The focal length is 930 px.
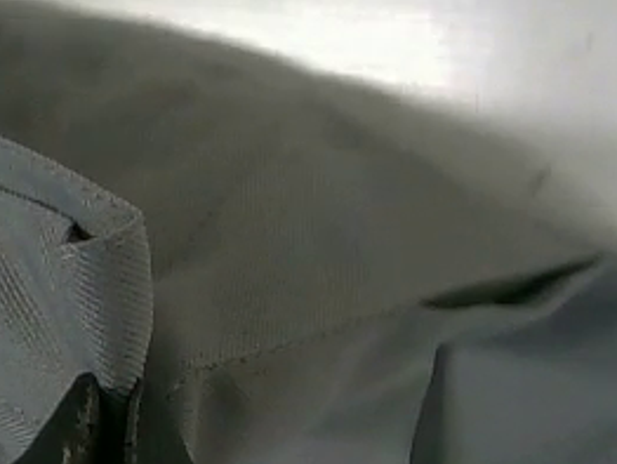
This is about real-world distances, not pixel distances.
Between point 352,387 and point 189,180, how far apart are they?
0.07 meters

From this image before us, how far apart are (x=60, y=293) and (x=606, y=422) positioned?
18.3 cm

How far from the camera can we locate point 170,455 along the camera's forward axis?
10.5cm

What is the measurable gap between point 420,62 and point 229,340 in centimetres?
10.5

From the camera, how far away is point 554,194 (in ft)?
0.90

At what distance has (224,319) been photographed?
23.1 cm

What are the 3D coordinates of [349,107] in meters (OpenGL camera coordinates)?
(0.011, 0.037, -0.288)

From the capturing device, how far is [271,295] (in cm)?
23.9

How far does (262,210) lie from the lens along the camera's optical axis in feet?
0.85

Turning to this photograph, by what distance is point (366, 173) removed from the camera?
0.27 m

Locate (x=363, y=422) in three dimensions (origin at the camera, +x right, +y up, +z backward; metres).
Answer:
(0.016, -0.057, -0.283)

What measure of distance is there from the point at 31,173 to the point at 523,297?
147mm

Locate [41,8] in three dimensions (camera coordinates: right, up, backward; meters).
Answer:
(-0.093, 0.078, -0.316)

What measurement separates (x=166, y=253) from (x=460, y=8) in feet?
0.36

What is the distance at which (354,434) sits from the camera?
0.933 feet

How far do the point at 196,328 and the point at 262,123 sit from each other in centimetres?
8.2

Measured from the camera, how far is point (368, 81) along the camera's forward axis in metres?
0.28

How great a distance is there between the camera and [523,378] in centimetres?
27.4
